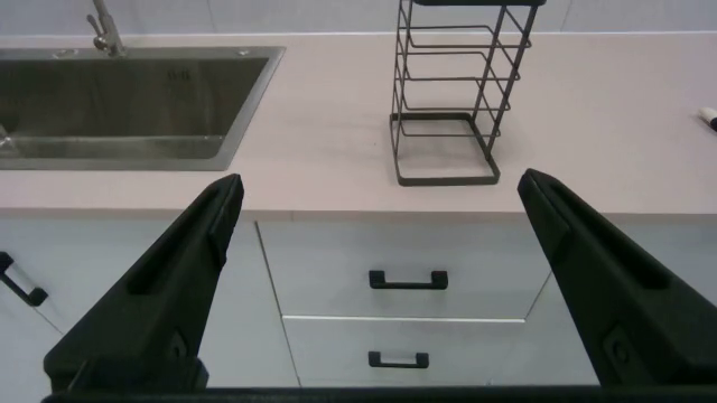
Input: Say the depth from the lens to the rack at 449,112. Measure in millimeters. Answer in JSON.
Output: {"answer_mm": 539}
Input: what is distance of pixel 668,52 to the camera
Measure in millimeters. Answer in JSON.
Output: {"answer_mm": 721}
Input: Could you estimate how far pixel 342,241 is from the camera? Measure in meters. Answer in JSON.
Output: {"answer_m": 0.435}
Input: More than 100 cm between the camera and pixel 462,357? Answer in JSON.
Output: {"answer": false}
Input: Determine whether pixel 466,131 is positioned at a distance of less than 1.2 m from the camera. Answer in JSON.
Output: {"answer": true}
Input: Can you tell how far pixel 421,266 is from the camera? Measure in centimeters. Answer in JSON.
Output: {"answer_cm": 46.9}
